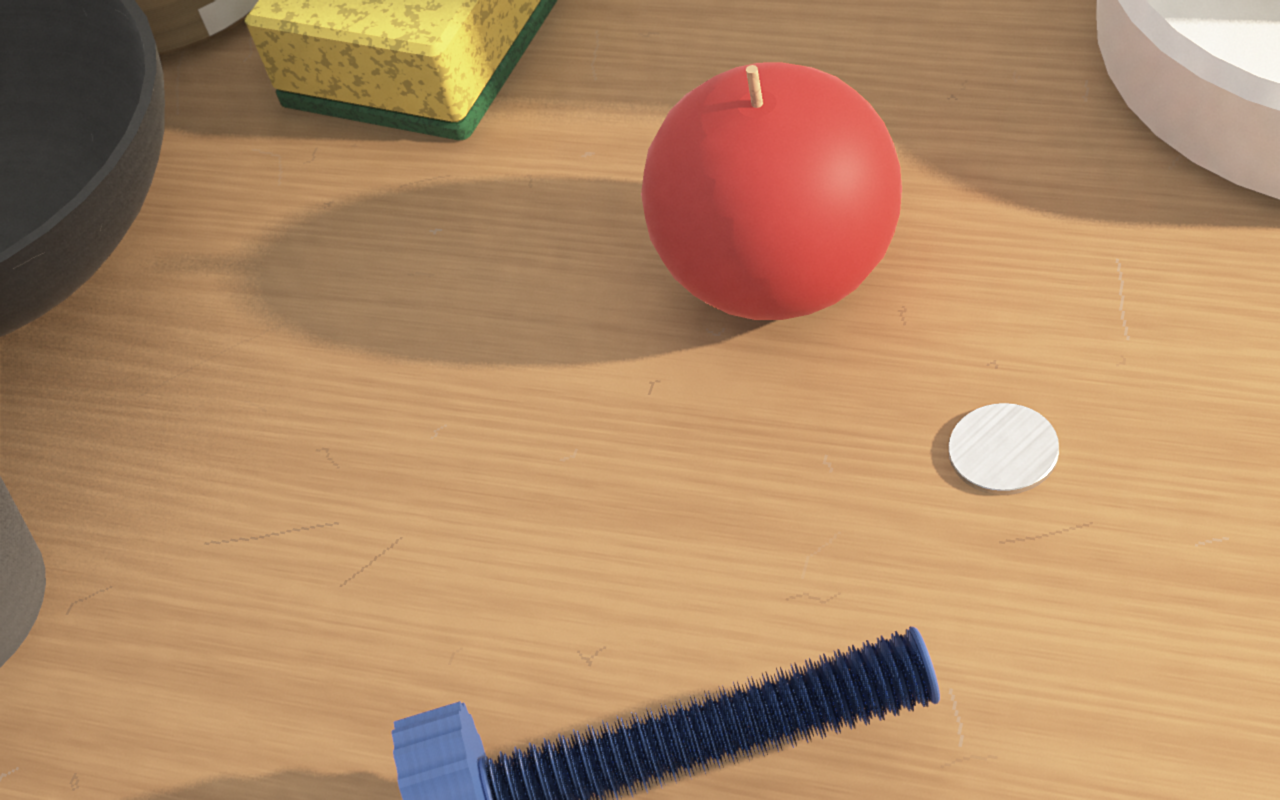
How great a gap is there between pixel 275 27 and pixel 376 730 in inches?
7.90

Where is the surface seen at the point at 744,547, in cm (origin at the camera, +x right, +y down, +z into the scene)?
(2.3, 3.2, 40.7)

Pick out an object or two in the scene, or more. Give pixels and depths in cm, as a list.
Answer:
- coin [1003, 449]: 40.9 cm

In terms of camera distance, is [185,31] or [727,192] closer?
[727,192]

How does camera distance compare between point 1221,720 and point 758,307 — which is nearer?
point 1221,720

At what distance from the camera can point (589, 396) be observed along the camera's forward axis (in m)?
0.440

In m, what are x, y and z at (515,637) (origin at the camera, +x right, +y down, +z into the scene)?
(-0.027, 0.051, 0.402)

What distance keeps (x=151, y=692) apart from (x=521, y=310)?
0.127m

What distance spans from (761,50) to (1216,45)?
0.414ft

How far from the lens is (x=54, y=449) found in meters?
0.458

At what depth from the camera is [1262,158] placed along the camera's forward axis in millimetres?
431

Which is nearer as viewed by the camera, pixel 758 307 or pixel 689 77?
pixel 758 307

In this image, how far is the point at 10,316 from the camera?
0.451m

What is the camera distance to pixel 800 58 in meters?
0.501

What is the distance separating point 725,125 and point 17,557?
0.183m

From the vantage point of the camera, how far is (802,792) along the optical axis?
0.369 metres

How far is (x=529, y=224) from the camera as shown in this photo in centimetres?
47.9

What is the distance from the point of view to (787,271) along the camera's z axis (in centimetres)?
41.1
